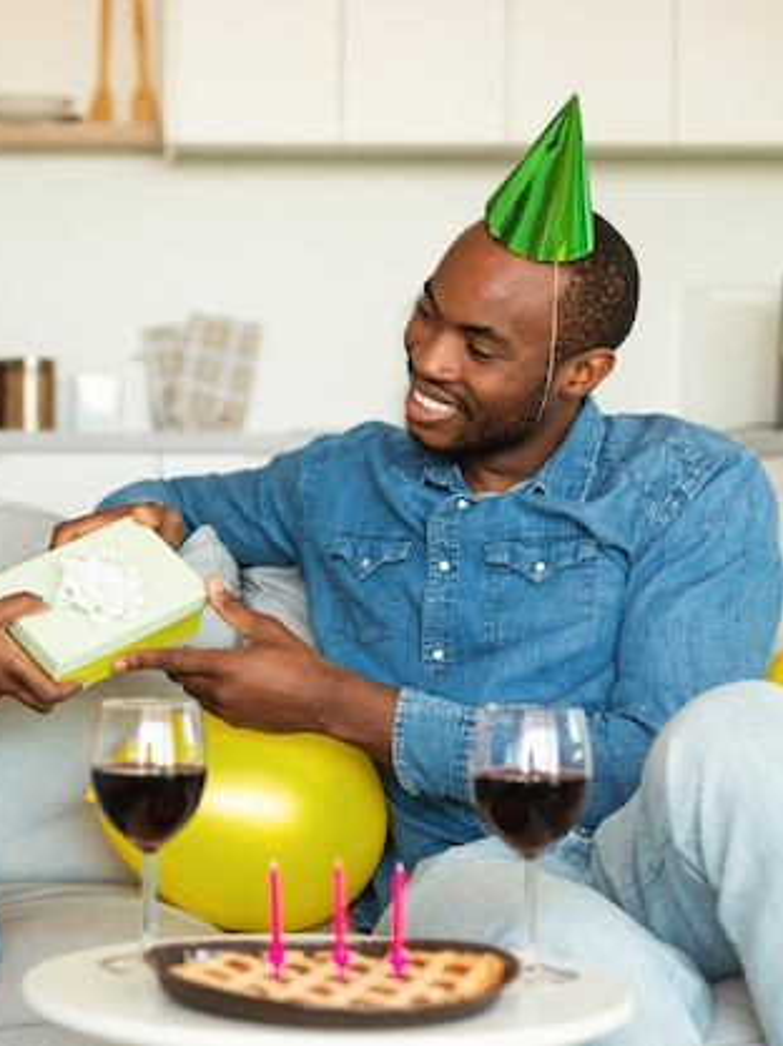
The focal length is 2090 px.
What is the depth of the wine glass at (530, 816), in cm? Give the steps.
Opposite edges: (543, 706), (522, 970)
Actual size ≈ 19.9 cm
Size in pixels = √((543 − 522)² + (970 − 706)²) = 265 px
Depth = focal length × actual size / size in pixels = 2090 × 19.9 / 265 = 156.9 cm
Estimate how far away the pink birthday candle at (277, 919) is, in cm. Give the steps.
Opposite edges: (276, 861), (276, 976)
Actual size ≈ 8.2 cm
Size in pixels = 976 − 861 = 115 px
Depth = focal length × actual size / size in pixels = 2090 × 8.2 / 115 = 149.0 cm
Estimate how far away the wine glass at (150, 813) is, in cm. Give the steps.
Opposite edges: (148, 698), (148, 947)
Actual size ≈ 18.8 cm
Size in pixels = 947 − 698 = 249 px
Depth = focal length × actual size / size in pixels = 2090 × 18.8 / 249 = 157.8 cm
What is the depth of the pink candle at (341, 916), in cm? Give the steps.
Opposite edges: (340, 861), (340, 973)
Actual size ≈ 8.1 cm
Size in pixels = 973 − 861 = 112 px
Depth = focal length × actual size / size in pixels = 2090 × 8.1 / 112 = 151.2 cm
